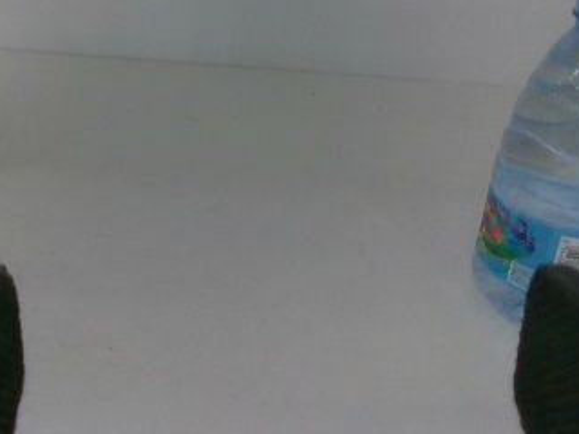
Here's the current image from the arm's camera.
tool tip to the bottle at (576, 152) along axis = 9.0 inches.
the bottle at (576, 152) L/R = Right.
